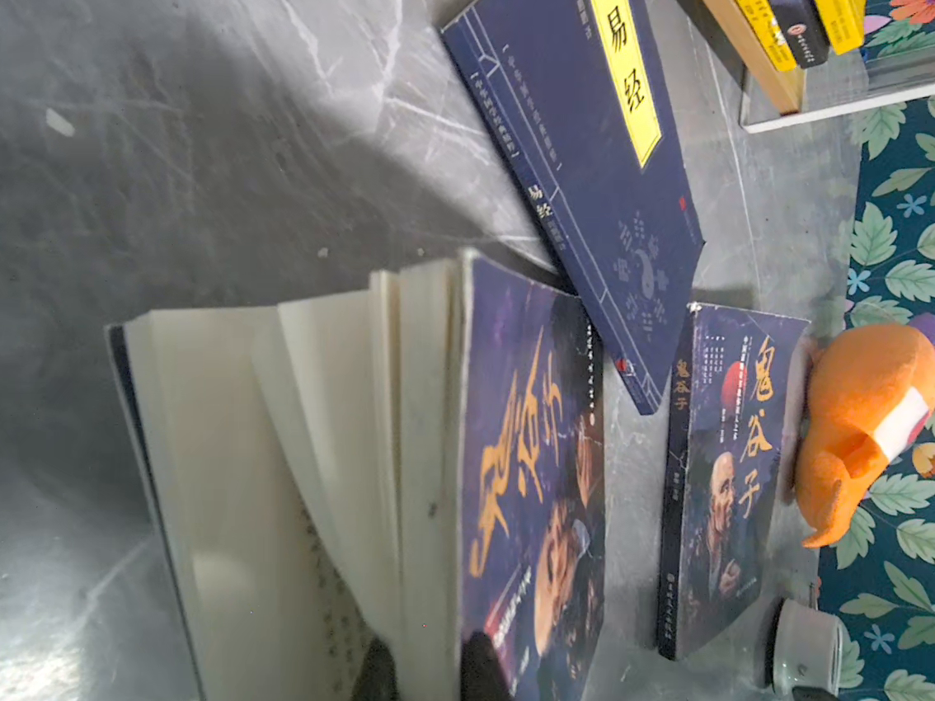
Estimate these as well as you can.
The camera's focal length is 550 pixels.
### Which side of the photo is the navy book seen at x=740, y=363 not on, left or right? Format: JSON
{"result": "left"}

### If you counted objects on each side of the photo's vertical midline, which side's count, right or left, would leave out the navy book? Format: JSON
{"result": "left"}

